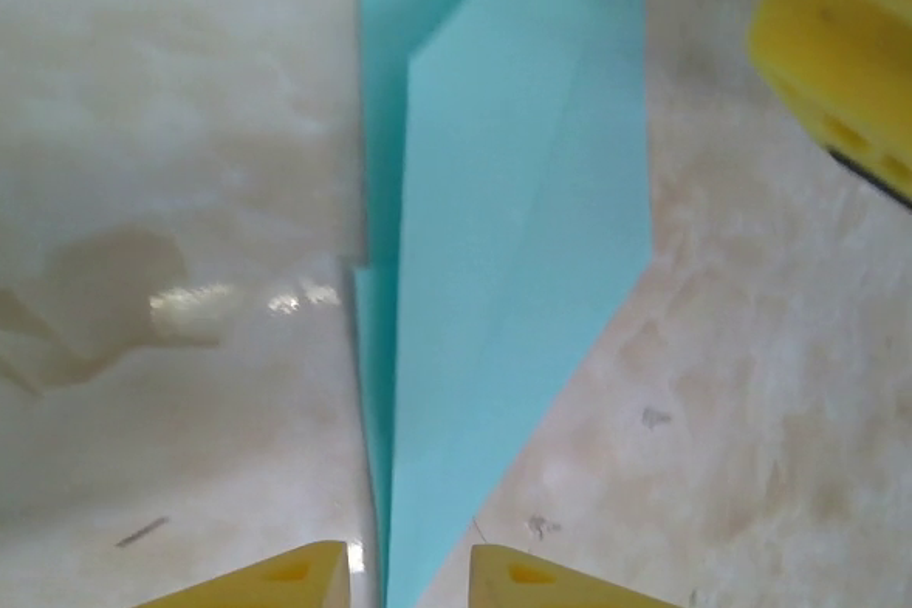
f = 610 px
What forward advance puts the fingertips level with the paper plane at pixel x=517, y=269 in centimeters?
8.8 cm
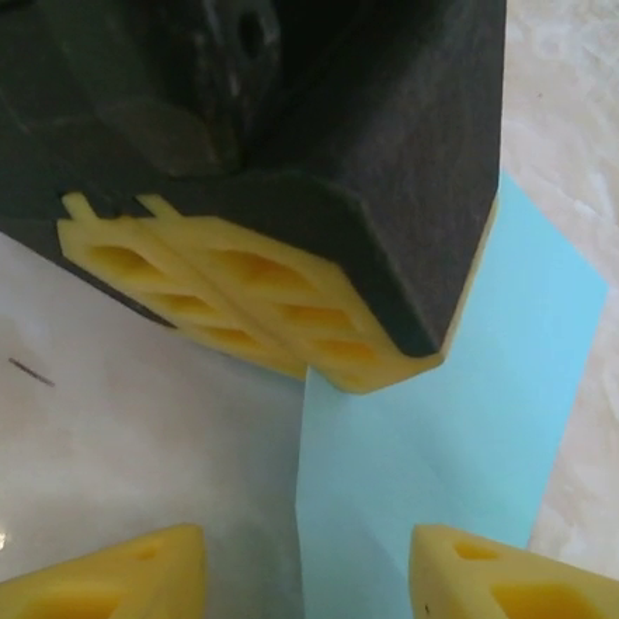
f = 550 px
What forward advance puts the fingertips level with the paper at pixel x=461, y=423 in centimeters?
6.1 cm
